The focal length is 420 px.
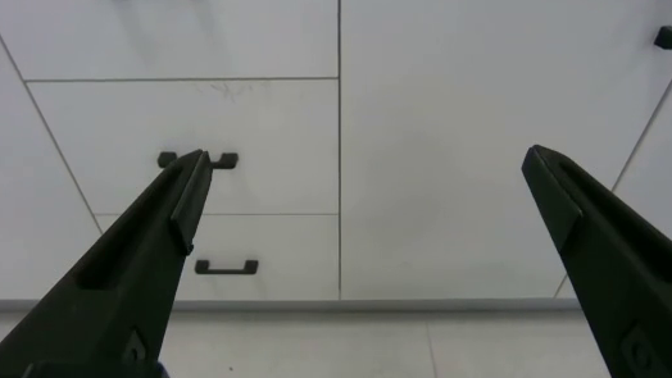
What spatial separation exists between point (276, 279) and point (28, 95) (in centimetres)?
44.0

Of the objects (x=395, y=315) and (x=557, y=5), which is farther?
(x=395, y=315)

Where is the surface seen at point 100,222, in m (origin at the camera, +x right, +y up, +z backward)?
(-0.362, -0.052, -0.649)

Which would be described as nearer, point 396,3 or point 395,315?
point 396,3

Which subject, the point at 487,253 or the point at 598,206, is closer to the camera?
the point at 598,206

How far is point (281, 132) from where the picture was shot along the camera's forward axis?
542 millimetres

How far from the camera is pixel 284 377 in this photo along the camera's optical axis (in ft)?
2.47

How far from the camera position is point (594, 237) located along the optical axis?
9.6 centimetres

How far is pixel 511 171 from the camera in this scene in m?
0.58

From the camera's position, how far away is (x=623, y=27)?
45.5 centimetres

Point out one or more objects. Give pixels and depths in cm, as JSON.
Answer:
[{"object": "drawers", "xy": [187, 118], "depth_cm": 53.1}]

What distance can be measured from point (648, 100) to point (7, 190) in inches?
34.57

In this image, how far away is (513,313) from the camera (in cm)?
84.3

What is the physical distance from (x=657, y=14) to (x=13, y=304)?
43.52 inches

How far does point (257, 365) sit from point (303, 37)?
0.58m

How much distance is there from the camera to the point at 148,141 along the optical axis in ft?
1.82

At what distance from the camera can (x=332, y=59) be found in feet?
1.58

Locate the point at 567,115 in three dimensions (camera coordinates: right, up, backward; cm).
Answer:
(29.0, 9.1, -52.2)
